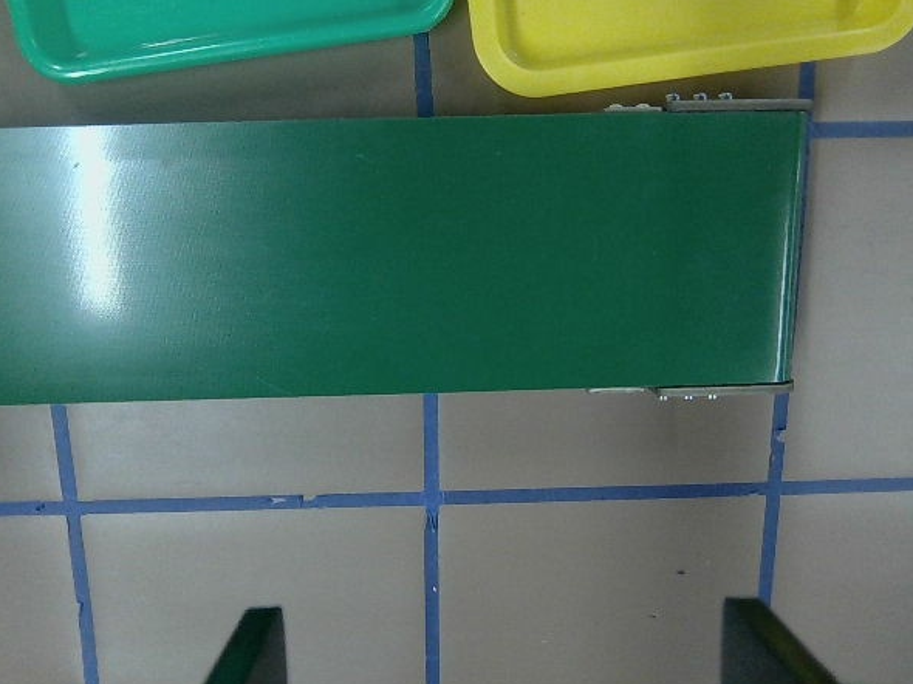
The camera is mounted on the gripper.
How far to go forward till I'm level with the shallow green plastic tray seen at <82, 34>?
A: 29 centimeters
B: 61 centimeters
A
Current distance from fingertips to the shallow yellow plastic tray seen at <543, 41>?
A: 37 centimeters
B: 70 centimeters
A
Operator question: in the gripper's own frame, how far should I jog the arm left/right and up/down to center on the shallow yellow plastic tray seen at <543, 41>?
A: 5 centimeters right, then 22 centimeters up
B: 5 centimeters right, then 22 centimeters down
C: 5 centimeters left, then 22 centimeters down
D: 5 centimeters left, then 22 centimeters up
A
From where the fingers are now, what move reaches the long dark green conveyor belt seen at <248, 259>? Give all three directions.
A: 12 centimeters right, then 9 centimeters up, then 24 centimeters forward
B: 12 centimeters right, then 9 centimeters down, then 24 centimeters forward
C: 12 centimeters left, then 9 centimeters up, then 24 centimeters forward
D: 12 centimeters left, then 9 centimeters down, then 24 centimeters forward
C
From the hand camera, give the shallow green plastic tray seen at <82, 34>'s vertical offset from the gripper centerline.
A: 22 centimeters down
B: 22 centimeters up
B
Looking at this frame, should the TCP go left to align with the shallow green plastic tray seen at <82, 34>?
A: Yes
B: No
A
